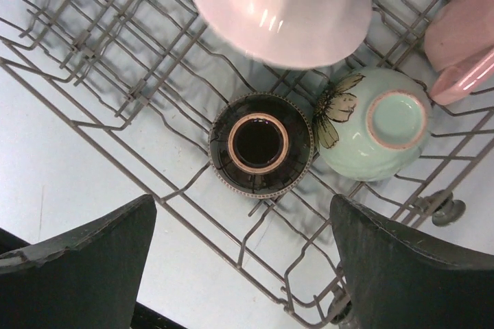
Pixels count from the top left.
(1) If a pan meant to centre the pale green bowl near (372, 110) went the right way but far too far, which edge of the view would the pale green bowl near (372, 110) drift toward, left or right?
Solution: Left.
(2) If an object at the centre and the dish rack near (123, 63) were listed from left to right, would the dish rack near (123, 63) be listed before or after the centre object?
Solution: Before.
